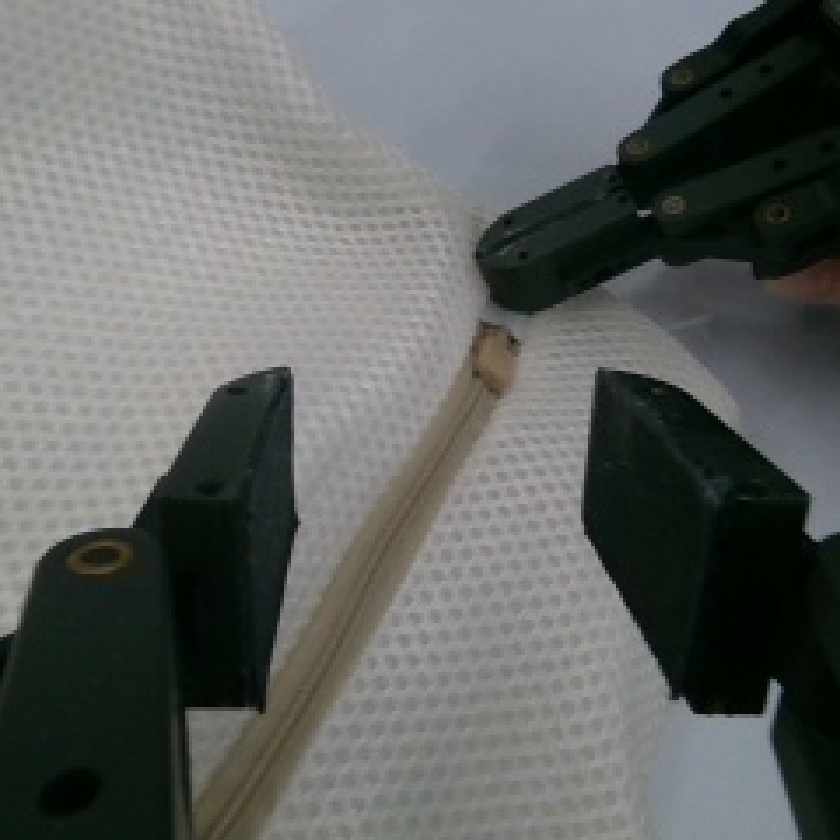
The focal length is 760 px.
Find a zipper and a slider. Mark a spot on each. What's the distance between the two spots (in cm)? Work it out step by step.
Zipper: at (379, 561), depth ≈ 16.1 cm
Slider: at (488, 355), depth ≈ 19.3 cm
Gap in the image plane ≈ 5.4 cm
Depth gap = 19.3 - 16.1 = 3.2 cm
Straight-line distance = sqrt(gap in the image plane^2 + depth gap^2) = sqrt(5.4^2 + 3.2^2) = 6.3 cm
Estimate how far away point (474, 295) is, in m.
0.200
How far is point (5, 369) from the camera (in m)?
0.155
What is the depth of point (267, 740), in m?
0.133
